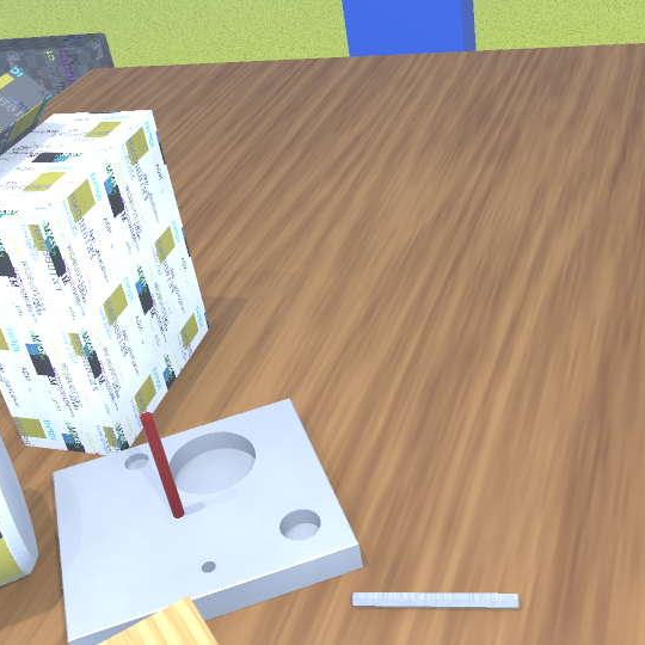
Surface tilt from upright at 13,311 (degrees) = 0
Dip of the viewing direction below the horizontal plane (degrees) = 34
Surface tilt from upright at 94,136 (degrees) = 90
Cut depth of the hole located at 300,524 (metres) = 0.008
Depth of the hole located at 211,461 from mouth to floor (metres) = 0.010
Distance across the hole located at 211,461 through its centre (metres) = 0.038
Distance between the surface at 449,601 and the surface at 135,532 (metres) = 0.126
